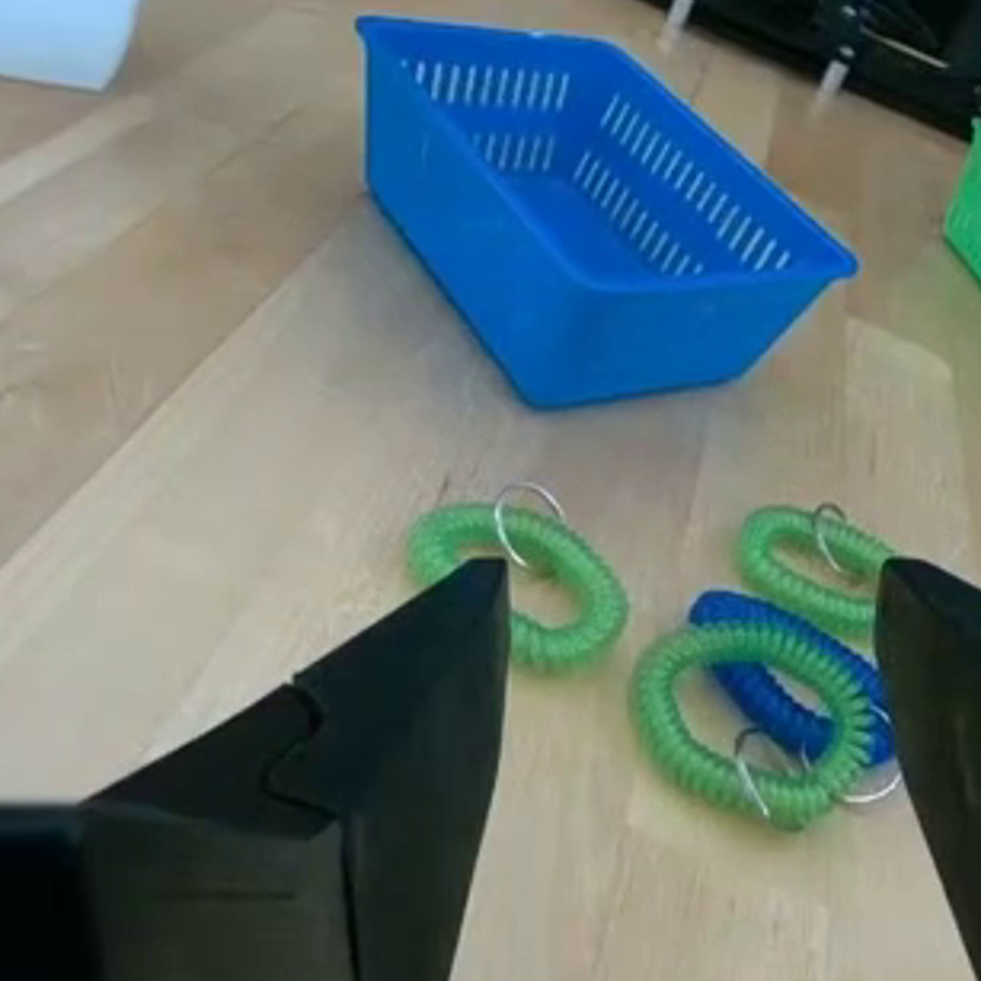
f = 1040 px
From the image, the width of the green coil located at <800, 797> is estimated at 6 cm.
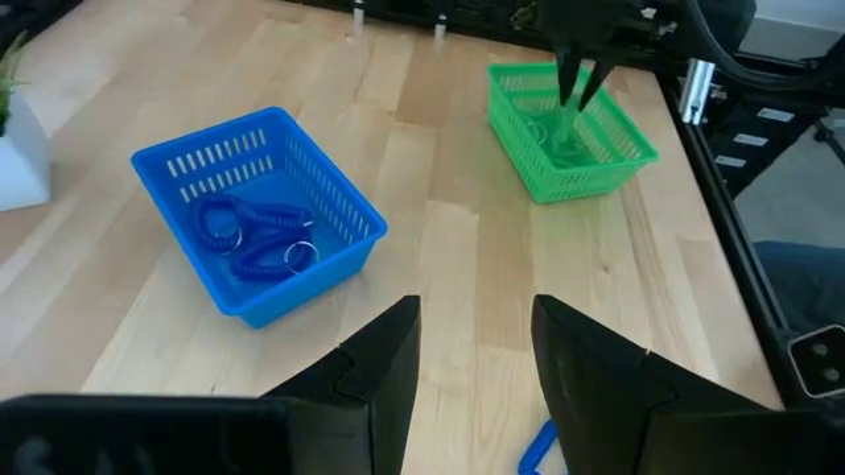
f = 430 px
From the image, the width of the green tray is estimated at 12 cm.
